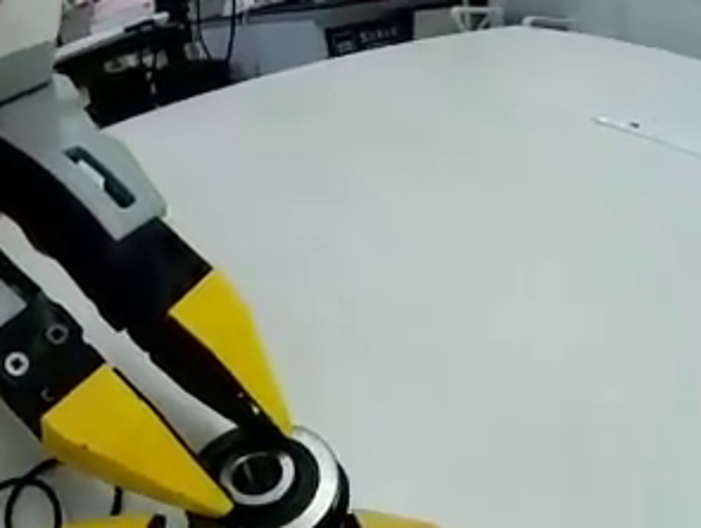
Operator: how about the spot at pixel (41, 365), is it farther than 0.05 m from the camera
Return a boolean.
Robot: true
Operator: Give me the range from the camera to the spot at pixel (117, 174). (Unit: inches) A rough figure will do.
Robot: ~5 in
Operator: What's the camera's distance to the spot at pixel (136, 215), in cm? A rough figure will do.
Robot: ~13 cm
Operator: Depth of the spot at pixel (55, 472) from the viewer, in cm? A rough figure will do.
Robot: ~14 cm
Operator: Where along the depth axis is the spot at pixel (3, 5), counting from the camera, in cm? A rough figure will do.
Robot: ~9 cm
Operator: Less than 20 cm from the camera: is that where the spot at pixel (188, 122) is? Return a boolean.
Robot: false
